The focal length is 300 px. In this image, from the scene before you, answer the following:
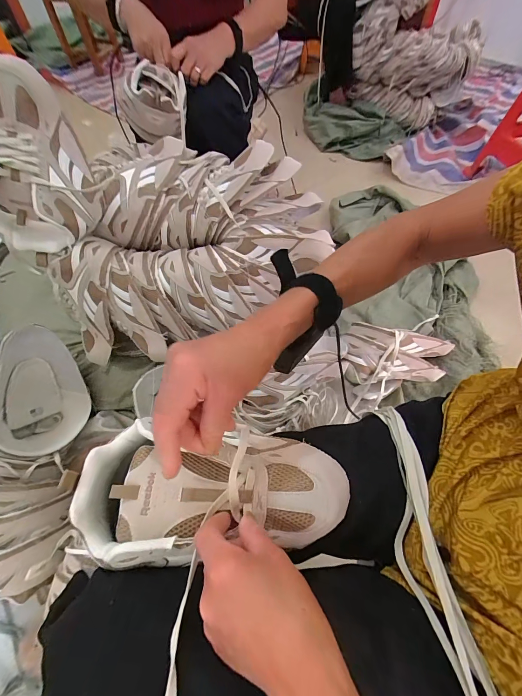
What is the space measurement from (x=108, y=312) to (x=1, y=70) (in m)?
0.329

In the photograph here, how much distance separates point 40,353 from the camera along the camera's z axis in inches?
22.04

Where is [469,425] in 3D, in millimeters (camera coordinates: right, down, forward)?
(204, 76, 292)

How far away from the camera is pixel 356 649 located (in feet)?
0.790

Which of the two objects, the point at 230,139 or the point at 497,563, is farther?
the point at 230,139

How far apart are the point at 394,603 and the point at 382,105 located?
1826 millimetres

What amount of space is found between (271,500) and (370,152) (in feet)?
5.413

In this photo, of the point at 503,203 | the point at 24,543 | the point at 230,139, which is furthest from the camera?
the point at 230,139

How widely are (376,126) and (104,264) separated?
1548mm

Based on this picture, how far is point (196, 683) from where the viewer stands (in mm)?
191

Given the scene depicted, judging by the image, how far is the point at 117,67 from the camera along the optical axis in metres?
2.023

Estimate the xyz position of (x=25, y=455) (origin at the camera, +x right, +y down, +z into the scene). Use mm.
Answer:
(-425, 194, 539)

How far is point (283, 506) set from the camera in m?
0.265

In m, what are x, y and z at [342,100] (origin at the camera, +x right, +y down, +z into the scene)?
(0.396, -1.207, 1.456)

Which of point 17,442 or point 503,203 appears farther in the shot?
point 17,442

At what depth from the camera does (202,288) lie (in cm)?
50.6

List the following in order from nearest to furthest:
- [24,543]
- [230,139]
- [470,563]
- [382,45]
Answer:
[470,563] → [24,543] → [230,139] → [382,45]

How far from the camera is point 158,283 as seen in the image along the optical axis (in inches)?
19.68

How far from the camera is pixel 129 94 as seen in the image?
0.628 metres

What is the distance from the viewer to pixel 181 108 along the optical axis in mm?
682

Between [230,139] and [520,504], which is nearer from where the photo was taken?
[520,504]

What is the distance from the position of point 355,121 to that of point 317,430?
5.340ft
